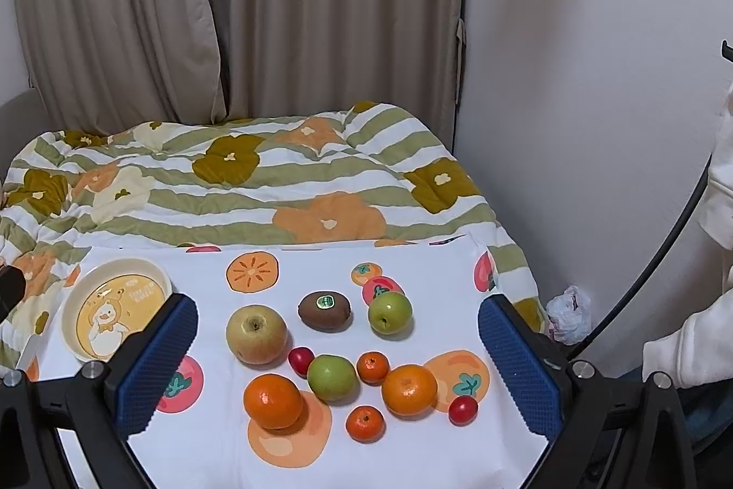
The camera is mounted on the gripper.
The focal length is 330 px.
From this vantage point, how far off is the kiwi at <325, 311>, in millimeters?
389mm.
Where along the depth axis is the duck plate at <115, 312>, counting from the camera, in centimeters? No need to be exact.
40cm.
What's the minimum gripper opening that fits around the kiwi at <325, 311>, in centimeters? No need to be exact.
7cm.
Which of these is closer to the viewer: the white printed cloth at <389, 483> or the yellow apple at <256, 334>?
The white printed cloth.
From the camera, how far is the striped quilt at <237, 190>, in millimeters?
977mm.
